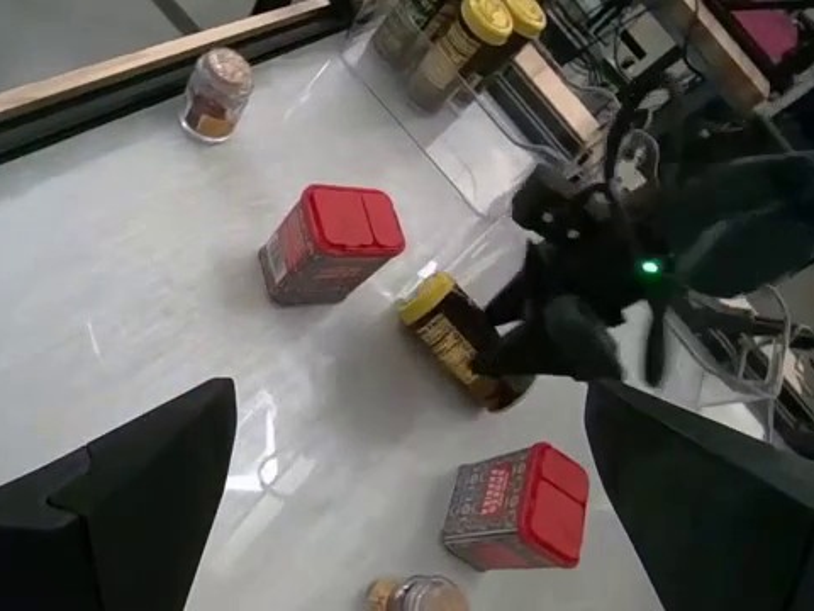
(1) Find the offset of the small jar at column 221, row 78 from the fingertip point, expressed in the gripper frame. Answer in centimetres. Round it.
Solution: 11 left, 8 up and 30 forward
